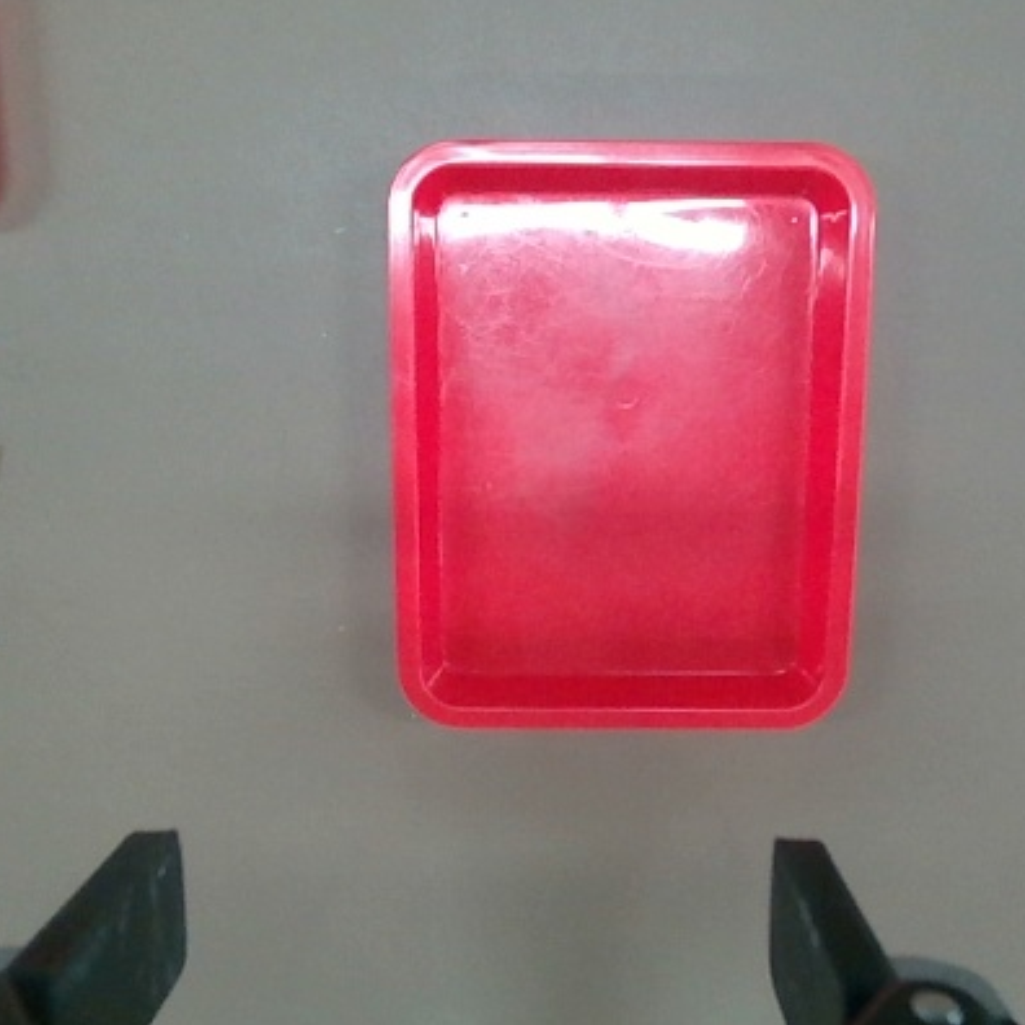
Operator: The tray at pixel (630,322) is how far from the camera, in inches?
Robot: Around 23 in
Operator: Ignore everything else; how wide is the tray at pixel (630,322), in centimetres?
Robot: Around 26 cm
